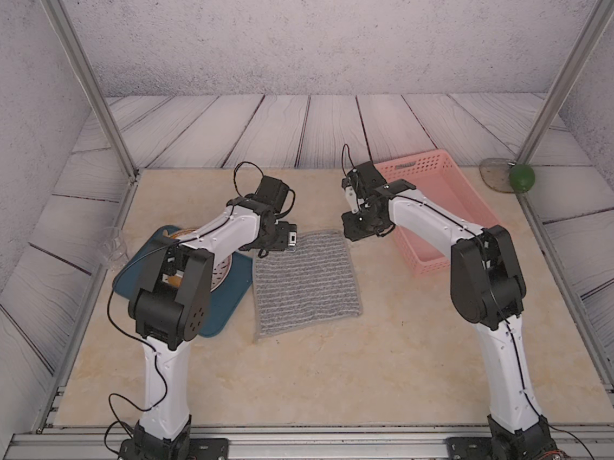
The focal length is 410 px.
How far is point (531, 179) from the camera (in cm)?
115.6
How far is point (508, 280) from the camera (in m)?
0.603
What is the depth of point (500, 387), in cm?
63.7
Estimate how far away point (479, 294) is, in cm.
58.5
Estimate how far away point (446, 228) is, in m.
0.641
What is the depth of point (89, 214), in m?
1.049
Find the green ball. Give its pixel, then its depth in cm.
(522, 177), 116.4 cm
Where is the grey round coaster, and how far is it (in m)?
(497, 173), 1.229 m
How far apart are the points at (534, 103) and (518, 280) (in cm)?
69.1
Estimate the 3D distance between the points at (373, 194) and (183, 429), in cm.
51.6
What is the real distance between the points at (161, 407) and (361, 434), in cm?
39.9
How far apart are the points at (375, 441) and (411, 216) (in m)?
0.439
